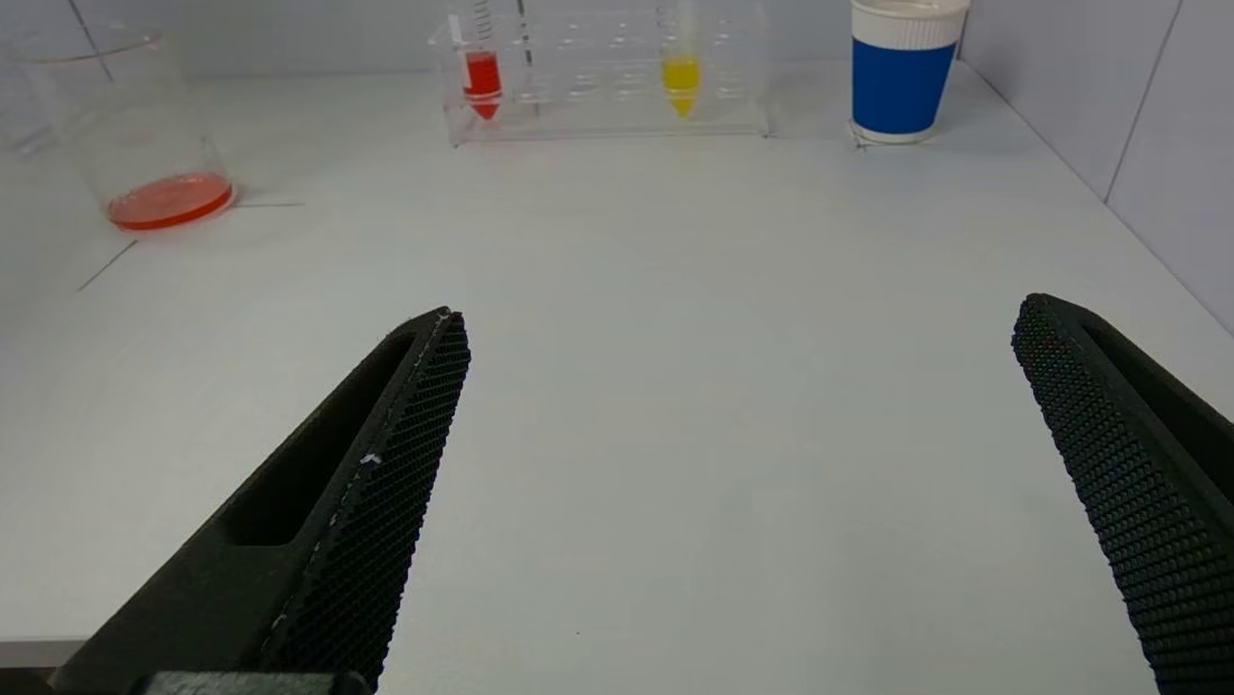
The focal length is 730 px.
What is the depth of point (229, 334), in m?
0.361
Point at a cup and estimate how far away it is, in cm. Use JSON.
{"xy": [910, 17], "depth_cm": 45.1}
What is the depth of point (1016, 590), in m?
0.239
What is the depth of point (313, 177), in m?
0.501
